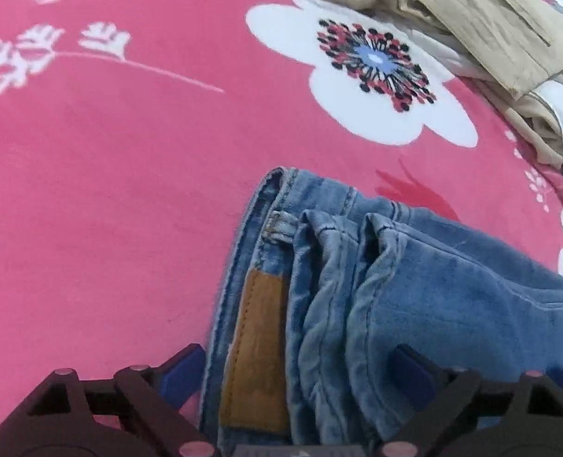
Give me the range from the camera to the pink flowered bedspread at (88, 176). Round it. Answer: 15 centimeters
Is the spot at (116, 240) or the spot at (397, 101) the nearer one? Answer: The spot at (116, 240)
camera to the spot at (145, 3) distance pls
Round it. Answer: 22 centimeters
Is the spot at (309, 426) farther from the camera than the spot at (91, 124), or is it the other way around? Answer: The spot at (91, 124)
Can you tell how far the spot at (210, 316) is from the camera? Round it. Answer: 14 centimeters
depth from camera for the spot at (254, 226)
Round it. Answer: 16 centimeters
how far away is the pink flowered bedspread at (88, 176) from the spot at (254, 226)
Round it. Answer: 9 centimeters
